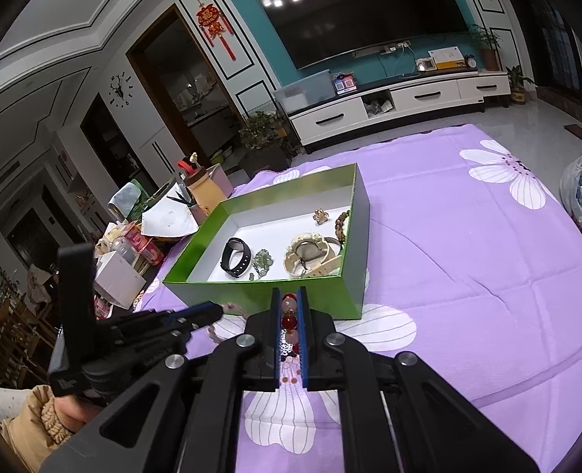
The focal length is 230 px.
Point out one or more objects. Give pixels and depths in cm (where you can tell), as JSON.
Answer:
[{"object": "cream watch", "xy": [313, 253], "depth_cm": 31.1}, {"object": "green box", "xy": [256, 292], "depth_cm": 23.4}, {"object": "black watch", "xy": [236, 259]}, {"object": "white carton", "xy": [119, 276], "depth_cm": 45.5}]

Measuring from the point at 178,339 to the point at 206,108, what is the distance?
451.5cm

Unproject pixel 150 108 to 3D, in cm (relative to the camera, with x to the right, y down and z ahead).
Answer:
(-166.7, -151.7, 209.6)

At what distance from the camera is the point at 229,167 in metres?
2.901

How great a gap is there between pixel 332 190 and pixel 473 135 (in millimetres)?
367

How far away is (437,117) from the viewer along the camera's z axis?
1434 mm

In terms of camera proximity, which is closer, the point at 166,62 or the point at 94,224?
the point at 166,62

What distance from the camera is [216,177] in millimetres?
629

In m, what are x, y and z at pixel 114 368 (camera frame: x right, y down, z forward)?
(-0.109, 0.082, 0.096)

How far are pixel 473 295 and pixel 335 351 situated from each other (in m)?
0.194

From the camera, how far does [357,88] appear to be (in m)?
1.564

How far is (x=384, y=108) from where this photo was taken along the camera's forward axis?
1.562 metres

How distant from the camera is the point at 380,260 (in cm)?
26.5

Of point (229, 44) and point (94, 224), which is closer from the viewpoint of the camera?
point (229, 44)

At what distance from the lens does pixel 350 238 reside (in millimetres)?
217

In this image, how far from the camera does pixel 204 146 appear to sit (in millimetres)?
3013

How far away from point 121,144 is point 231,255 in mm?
4274
